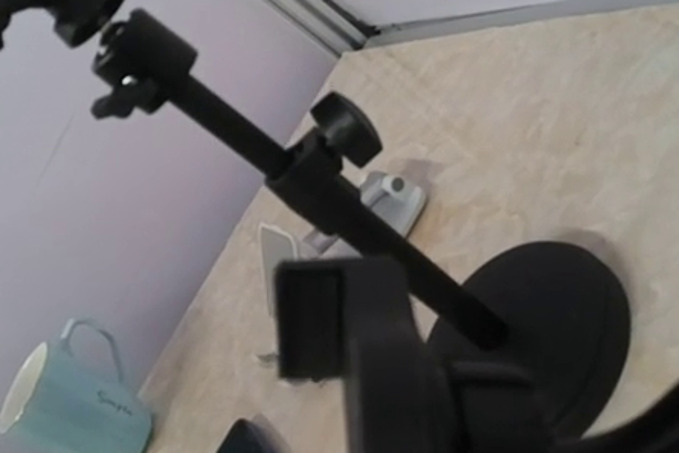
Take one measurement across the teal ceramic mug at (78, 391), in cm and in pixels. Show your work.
True span: about 12.3 cm
Edge pixels: (20, 368), (153, 421)
Apparent span = sqrt((153 - 20)^2 + (421 - 368)^2) = 143 px
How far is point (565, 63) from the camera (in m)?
0.446
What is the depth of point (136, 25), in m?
0.237
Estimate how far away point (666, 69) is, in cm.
37.4
